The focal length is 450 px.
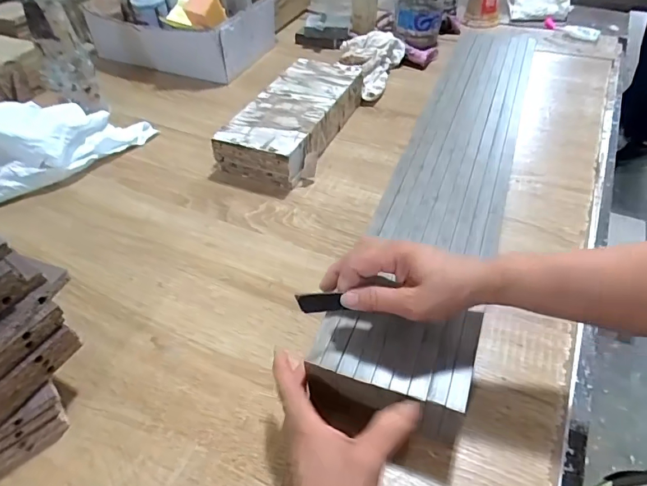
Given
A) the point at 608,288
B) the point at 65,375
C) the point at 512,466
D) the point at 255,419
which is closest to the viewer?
the point at 608,288

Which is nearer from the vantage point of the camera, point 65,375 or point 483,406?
point 483,406

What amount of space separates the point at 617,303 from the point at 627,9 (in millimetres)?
1097

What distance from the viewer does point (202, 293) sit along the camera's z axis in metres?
0.534

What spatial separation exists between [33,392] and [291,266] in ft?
0.942

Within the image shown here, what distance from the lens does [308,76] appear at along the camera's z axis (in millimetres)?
803

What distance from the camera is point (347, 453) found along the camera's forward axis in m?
0.314

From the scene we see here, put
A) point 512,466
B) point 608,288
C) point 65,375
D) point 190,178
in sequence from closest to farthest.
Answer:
point 608,288 → point 512,466 → point 65,375 → point 190,178

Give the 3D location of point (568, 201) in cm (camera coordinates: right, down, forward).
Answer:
(33.8, -5.7, 61.4)

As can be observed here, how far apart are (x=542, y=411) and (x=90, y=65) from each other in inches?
33.72

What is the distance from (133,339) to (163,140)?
0.422m

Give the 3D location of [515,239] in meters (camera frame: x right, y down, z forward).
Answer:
(0.246, -0.004, 0.571)

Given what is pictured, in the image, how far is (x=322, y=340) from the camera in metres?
0.404

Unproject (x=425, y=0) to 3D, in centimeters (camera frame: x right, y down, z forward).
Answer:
(24.7, -58.7, 108.1)

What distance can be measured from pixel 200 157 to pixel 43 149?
0.753ft

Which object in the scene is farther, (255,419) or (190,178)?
(190,178)

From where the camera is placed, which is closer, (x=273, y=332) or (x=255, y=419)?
(x=255, y=419)

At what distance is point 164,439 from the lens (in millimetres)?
413

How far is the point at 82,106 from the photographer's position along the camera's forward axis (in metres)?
0.809

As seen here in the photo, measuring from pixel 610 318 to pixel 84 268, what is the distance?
0.573 m

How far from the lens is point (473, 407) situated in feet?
1.365

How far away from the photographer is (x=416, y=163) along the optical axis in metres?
0.584

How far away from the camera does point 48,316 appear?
0.389m
